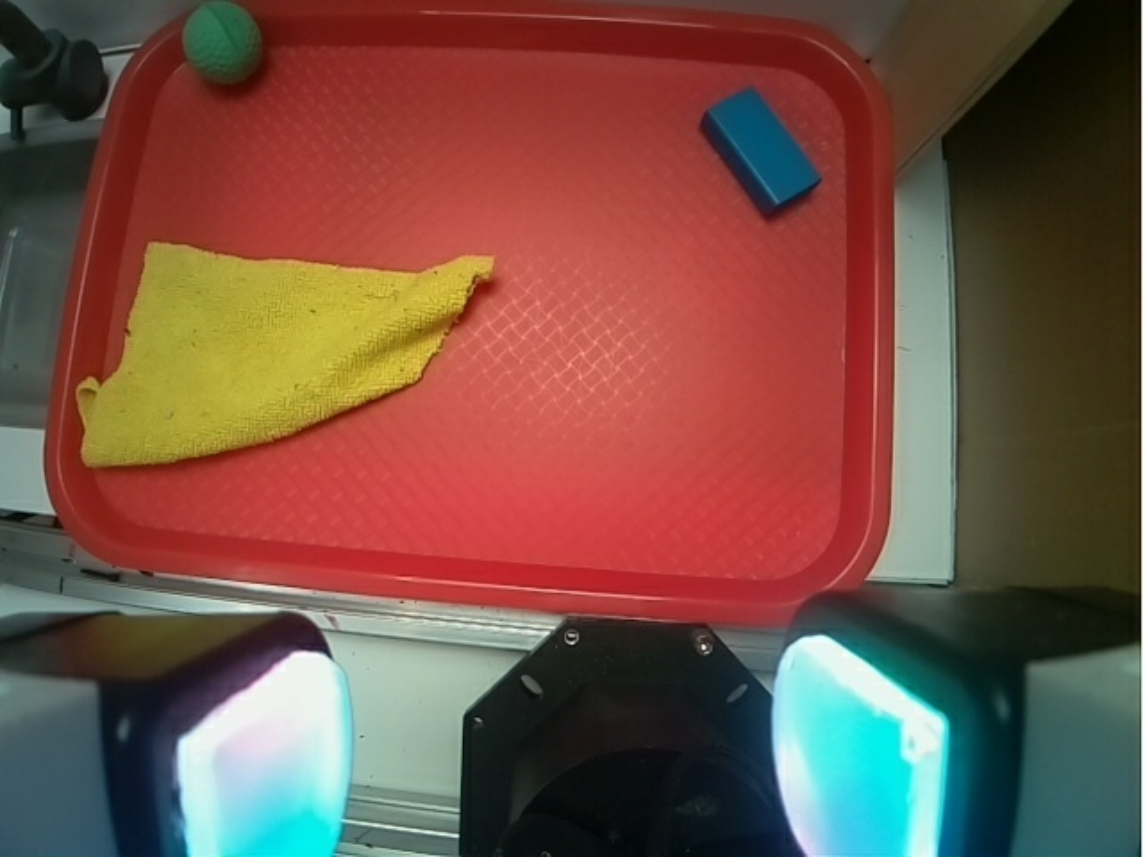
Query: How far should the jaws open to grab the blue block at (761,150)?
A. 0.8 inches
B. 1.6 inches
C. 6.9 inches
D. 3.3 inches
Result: B
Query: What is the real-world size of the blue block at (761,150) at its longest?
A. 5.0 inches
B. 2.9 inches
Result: B
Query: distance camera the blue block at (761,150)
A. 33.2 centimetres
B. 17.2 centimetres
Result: A
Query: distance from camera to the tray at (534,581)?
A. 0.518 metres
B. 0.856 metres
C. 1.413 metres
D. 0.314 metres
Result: D
